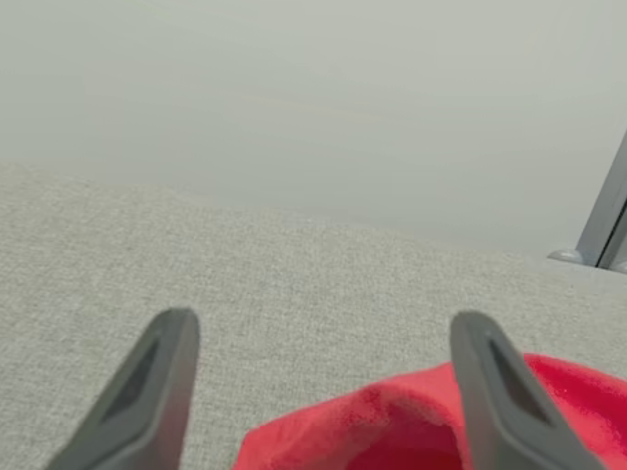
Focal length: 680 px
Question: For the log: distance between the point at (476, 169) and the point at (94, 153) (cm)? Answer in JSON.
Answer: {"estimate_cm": 39.4}

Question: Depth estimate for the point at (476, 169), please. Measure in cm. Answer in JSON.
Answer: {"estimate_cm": 67.3}

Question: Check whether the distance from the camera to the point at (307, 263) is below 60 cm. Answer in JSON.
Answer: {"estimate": true}

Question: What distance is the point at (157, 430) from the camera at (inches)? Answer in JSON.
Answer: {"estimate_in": 3.1}

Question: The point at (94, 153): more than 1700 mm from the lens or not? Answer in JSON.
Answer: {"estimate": false}

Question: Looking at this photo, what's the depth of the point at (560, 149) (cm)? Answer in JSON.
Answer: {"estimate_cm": 65.2}

